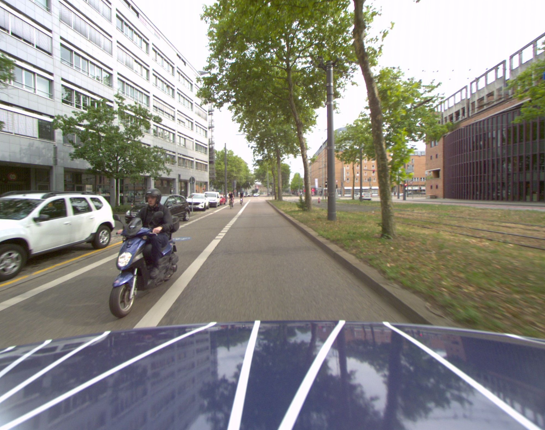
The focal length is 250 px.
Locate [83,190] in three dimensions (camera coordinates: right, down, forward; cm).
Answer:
(-1990, -258, 2496)

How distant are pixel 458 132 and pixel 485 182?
1002 centimetres

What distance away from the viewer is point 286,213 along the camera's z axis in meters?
17.2

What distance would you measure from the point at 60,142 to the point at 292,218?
751 inches

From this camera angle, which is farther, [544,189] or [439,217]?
[544,189]

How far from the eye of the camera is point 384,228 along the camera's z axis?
22.0ft

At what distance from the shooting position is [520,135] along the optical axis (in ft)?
106

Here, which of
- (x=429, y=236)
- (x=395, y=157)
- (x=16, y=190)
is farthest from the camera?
(x=16, y=190)

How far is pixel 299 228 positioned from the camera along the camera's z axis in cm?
1046

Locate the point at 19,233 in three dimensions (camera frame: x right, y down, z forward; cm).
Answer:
(-502, 37, 469)

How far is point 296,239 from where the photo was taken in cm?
872

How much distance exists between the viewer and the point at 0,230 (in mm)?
4494

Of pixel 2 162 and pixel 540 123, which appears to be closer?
pixel 2 162

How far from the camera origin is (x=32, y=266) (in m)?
5.80

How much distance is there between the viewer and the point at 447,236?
8.96m

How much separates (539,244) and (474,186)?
3859cm

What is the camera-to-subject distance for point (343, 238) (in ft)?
24.9

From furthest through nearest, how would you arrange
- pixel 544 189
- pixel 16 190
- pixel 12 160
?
pixel 544 189
pixel 16 190
pixel 12 160

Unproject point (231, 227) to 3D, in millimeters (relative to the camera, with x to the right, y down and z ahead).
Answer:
(-2038, 603, 12112)

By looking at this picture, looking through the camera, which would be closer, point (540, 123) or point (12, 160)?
point (12, 160)

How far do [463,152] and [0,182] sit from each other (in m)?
55.6

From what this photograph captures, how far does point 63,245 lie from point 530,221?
61.1ft

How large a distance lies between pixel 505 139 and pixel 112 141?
45.1 metres
